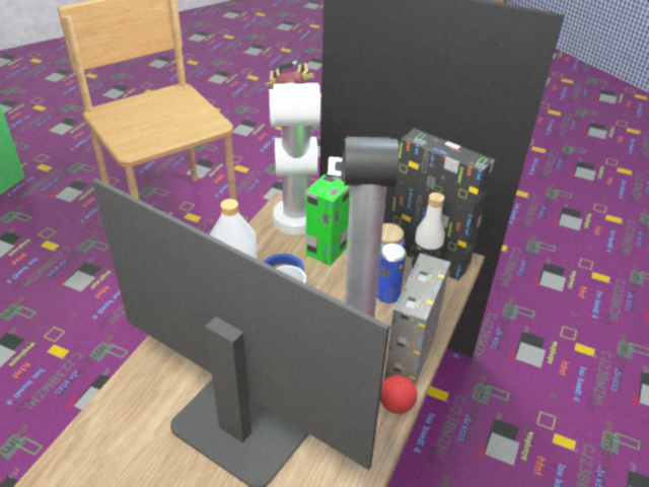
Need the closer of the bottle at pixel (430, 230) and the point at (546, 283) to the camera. the bottle at pixel (430, 230)
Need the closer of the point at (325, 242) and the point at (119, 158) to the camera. the point at (325, 242)
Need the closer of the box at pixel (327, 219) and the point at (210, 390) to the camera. the point at (210, 390)
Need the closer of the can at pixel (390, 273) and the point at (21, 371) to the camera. the can at pixel (390, 273)
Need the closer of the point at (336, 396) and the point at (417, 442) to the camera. the point at (336, 396)
